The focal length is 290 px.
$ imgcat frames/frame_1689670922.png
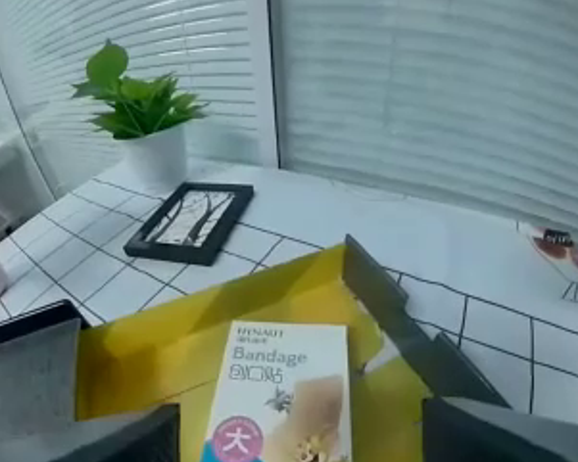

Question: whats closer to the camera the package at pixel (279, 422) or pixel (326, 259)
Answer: the package at pixel (279, 422)

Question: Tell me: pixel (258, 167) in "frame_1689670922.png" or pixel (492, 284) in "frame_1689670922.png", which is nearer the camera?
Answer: pixel (492, 284) in "frame_1689670922.png"

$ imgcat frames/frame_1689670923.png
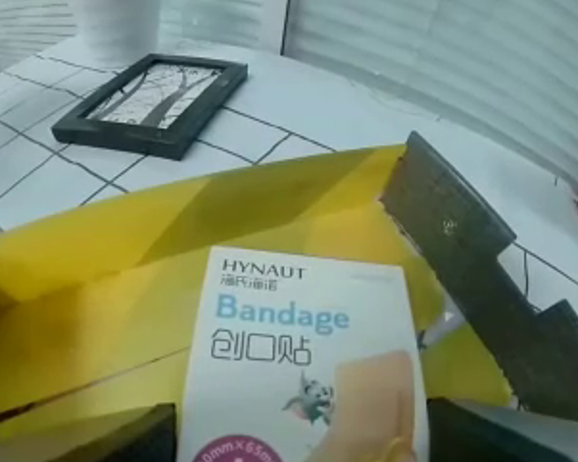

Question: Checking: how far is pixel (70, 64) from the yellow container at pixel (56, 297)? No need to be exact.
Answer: roughly 35 cm

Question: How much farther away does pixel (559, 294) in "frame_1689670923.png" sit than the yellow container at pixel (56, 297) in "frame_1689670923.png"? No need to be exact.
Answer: roughly 5 cm

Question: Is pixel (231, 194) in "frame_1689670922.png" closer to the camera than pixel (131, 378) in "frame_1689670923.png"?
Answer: nope

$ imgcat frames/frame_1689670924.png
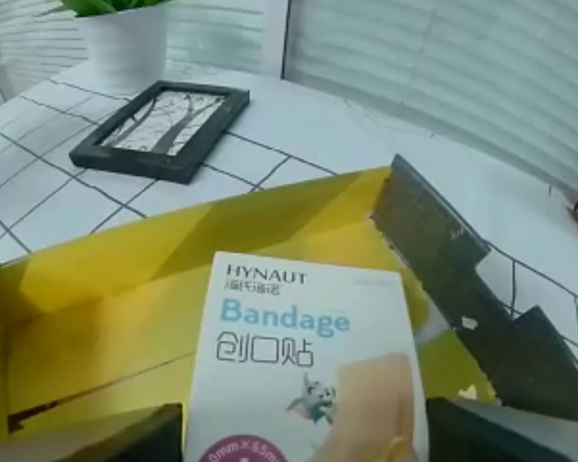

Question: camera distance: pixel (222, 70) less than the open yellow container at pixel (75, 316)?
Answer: nope

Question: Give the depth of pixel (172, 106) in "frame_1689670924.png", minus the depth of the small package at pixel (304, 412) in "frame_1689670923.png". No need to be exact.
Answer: 19 cm

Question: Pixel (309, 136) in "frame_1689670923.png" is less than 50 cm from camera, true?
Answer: yep

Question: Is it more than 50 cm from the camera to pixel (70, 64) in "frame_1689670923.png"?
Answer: nope

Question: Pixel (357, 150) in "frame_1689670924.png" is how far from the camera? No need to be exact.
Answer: roughly 27 cm

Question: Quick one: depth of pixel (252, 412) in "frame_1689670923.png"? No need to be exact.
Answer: roughly 8 cm

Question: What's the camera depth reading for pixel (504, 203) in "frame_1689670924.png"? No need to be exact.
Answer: roughly 24 cm

